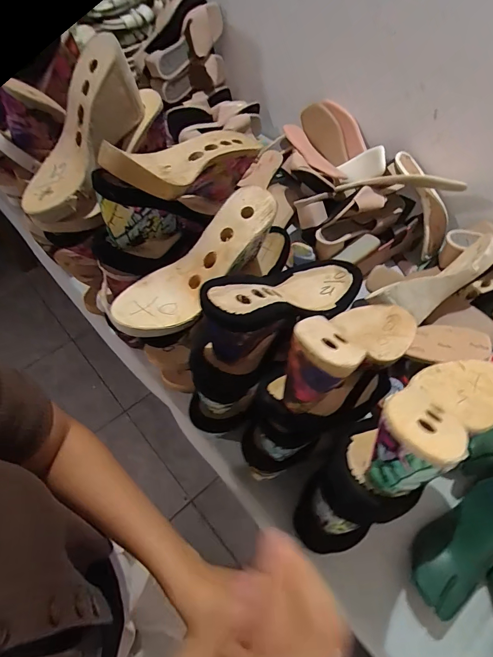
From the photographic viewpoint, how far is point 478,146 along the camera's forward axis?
0.706 m

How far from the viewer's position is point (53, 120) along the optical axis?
1.768ft

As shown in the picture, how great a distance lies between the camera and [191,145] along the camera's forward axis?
476mm

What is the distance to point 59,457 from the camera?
1.184 feet

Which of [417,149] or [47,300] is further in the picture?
[47,300]

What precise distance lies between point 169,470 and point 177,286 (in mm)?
959

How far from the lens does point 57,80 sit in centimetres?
62.3

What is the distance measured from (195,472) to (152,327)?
93.8 cm

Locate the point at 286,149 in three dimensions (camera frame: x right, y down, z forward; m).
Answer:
(0.097, -0.438, 0.910)

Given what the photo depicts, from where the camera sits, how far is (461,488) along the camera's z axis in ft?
1.811

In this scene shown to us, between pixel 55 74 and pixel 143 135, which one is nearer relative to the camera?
pixel 143 135

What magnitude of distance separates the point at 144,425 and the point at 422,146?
3.762ft

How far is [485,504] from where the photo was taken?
49.1 cm

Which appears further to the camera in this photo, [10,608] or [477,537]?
[477,537]

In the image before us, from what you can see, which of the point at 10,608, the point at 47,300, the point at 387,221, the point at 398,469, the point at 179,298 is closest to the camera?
the point at 10,608

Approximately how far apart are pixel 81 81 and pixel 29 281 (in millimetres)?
1340

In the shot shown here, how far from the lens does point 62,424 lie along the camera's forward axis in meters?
0.379

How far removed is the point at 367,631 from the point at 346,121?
1.001 meters

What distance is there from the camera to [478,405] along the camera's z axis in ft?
1.274

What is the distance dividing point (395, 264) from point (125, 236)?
1.900 ft

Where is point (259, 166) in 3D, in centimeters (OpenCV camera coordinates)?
(3.0, -37.9, 86.8)

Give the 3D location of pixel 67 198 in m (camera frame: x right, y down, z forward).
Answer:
(-0.225, -0.163, 0.468)

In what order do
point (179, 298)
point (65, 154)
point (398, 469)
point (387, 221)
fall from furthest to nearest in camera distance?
point (387, 221) > point (65, 154) > point (179, 298) > point (398, 469)
